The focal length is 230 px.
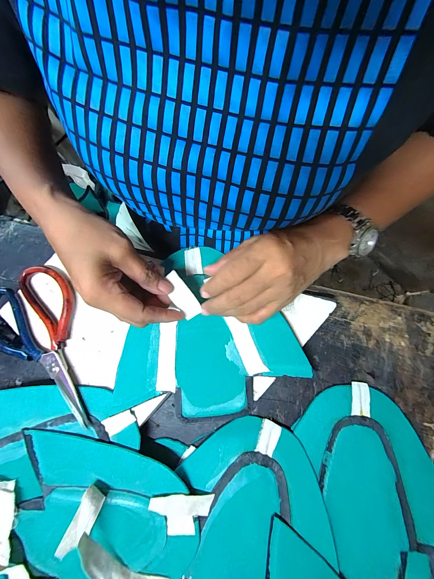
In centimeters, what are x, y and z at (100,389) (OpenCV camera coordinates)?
(-13.2, 11.3, 25.9)

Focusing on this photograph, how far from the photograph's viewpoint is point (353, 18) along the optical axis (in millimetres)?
111

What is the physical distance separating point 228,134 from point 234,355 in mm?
206

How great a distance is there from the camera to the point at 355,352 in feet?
0.911

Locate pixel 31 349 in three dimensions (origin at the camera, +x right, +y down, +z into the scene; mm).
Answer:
(-213, 68, 263)

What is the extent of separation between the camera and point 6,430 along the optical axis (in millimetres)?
250

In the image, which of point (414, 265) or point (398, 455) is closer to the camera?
point (398, 455)

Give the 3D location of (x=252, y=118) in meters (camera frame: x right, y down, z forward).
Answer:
(0.022, -0.109, 0.146)

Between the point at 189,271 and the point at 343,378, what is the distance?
224 millimetres

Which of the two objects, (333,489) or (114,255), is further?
(333,489)

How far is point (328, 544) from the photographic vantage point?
0.232 meters

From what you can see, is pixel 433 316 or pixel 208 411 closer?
pixel 208 411

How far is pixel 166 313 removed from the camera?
0.697ft

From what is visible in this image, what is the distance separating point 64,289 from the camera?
268 millimetres

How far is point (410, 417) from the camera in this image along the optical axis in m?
0.263

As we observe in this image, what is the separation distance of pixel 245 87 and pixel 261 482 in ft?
1.128

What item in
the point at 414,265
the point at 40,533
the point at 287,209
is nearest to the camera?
the point at 287,209

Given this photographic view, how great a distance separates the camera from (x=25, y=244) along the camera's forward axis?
1.033ft

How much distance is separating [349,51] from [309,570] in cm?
41.2

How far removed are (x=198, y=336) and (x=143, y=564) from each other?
0.229 m

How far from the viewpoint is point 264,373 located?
25.4 centimetres

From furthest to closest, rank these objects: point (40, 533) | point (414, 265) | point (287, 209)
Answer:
point (414, 265) > point (40, 533) > point (287, 209)

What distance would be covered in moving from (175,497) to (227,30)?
0.373 meters
